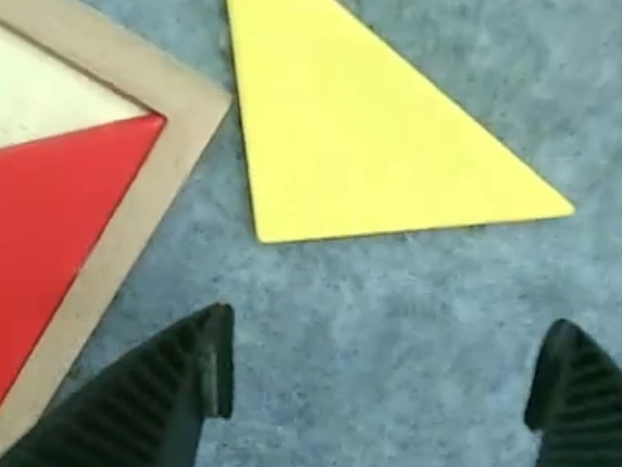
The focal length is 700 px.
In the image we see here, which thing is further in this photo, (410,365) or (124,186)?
(410,365)

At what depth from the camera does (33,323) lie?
0.515 ft

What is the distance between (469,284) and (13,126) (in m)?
0.110

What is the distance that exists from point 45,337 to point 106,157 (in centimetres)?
4.7

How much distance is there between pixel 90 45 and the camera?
0.135 m

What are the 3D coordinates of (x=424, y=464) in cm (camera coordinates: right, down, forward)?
(3.0, 6.1, 19.1)

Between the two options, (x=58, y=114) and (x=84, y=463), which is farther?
(x=58, y=114)

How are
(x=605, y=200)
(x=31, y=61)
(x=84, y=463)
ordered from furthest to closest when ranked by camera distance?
1. (x=605, y=200)
2. (x=31, y=61)
3. (x=84, y=463)

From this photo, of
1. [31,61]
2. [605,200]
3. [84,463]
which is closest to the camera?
[84,463]

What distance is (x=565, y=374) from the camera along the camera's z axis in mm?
105

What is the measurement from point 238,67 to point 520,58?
6.0 centimetres

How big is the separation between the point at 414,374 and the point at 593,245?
0.053m

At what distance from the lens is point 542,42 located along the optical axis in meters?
0.147

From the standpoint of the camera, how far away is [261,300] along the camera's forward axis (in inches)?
6.67

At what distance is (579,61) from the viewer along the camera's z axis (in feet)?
0.490

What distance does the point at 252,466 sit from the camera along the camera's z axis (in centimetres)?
18.9

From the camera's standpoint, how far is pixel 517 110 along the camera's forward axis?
15.3 centimetres

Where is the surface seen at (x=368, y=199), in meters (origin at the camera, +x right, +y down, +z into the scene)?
(0.012, -0.007, 0.152)

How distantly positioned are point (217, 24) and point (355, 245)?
0.060m

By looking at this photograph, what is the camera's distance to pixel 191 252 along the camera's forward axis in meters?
0.164

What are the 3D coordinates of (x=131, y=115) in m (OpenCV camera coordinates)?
(-0.039, -0.025, 0.147)

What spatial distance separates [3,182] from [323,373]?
0.290 feet
